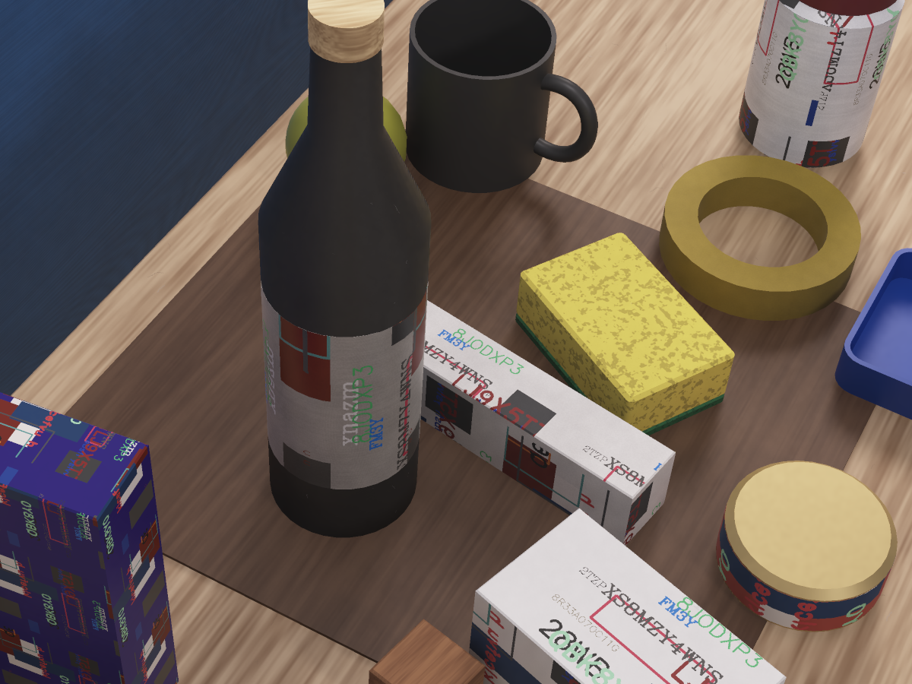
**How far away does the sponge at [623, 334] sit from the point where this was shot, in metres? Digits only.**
0.923

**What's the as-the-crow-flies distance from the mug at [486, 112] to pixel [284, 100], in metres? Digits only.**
0.714

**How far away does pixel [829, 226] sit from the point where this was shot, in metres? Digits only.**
1.010

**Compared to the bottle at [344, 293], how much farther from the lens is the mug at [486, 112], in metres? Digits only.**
0.261

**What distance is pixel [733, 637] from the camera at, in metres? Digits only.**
0.761

